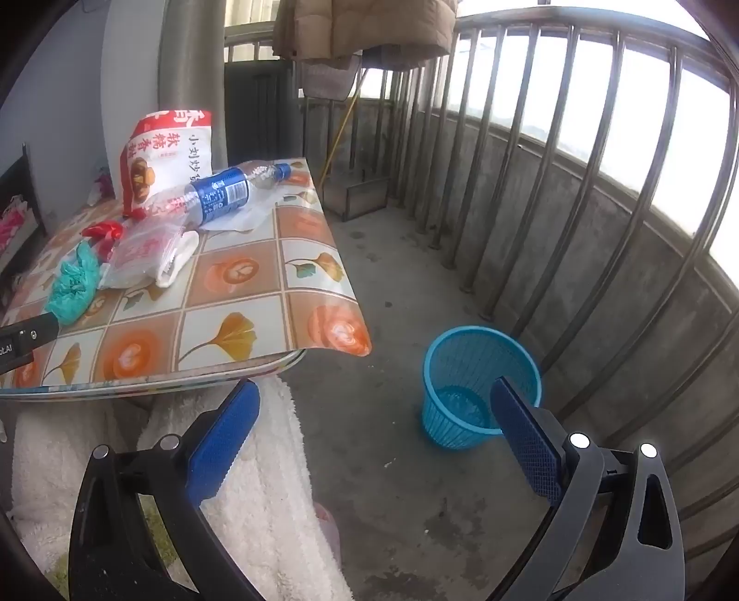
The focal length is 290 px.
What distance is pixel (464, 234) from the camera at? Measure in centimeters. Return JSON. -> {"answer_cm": 105.4}
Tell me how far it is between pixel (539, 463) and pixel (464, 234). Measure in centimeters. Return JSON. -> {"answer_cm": 108.0}
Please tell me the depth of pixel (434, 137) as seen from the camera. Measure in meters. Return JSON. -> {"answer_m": 1.110}
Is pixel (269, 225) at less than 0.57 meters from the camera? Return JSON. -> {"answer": true}
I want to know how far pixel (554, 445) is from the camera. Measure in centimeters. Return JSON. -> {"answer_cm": 6.1}
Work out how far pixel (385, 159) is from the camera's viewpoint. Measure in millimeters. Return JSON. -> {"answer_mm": 1627}
